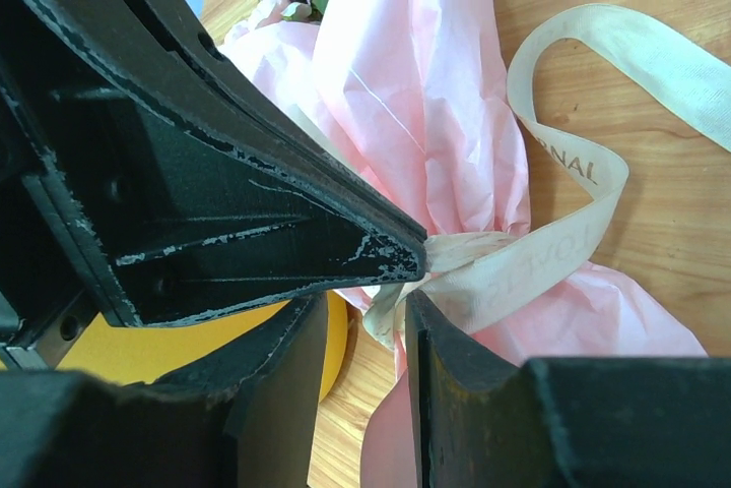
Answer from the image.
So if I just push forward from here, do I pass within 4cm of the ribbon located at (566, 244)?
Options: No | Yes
No
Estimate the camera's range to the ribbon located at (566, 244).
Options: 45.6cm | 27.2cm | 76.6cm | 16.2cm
16.2cm
